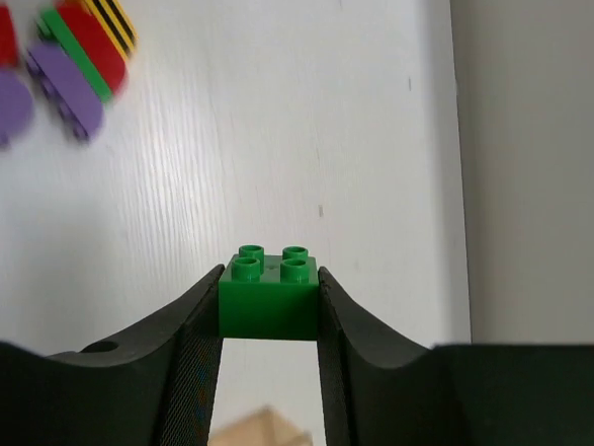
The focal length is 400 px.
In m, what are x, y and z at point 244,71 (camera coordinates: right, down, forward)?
(-0.046, -0.132, 0.348)

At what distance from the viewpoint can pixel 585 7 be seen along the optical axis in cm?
38.3

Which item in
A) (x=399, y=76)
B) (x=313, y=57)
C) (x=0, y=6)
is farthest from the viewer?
(x=399, y=76)

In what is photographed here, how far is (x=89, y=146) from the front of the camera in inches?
11.32

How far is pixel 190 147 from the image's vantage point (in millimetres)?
326

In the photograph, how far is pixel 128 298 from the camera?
304 millimetres

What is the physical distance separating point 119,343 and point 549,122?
0.476m

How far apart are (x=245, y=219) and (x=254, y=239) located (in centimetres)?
2.0

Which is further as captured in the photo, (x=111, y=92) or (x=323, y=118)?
(x=323, y=118)

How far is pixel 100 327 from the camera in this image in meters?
0.295

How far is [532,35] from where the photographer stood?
1.392 feet

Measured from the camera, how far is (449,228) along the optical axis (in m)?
0.494

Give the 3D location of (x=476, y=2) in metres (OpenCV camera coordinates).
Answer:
(0.209, -0.258, 0.469)

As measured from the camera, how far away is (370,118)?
0.424 meters

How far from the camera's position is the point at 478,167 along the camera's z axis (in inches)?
19.65

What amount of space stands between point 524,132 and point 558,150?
0.135ft

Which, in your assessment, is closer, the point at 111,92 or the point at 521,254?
the point at 111,92

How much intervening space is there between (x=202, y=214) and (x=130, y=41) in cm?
13.8

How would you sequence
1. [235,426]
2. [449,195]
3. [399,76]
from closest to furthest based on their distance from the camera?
1. [235,426]
2. [399,76]
3. [449,195]

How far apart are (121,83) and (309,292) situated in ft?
0.741

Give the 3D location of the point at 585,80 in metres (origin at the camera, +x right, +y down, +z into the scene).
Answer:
(0.280, -0.138, 0.390)

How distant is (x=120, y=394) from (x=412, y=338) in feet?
1.508
